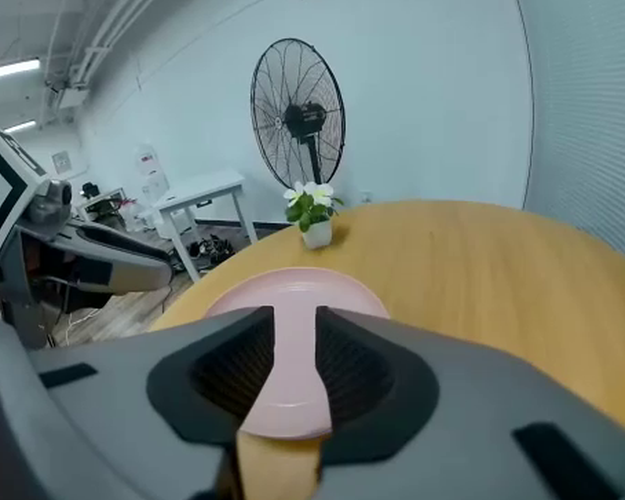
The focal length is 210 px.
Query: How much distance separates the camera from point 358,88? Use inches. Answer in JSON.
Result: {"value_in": 44.4}
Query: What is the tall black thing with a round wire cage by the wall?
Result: A large fan
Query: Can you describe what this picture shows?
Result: A gray and black gripper reaches over a wooden table holding a pink plate and a small potted plant with white flowers, with a black fan, a white table and some equipment in the room behind.
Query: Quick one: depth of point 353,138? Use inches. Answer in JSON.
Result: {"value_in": 53.0}
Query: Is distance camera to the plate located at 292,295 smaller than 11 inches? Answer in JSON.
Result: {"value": false}
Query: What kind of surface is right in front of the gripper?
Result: It is a rounded tabletop with a light wood finish.
